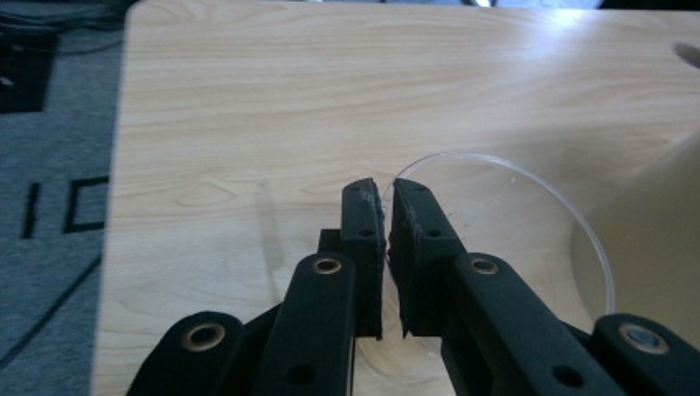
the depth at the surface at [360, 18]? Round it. 32 cm
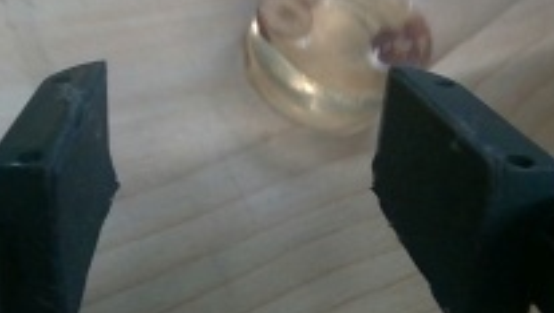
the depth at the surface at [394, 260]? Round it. 17 cm
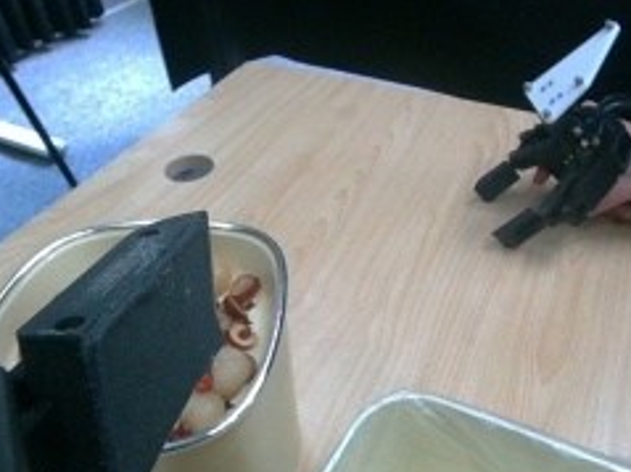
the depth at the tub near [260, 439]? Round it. 27 cm
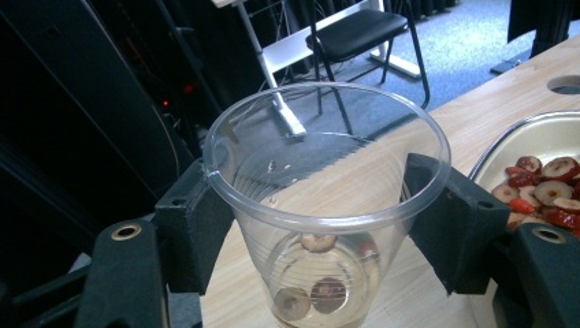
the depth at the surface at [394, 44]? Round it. 201 cm
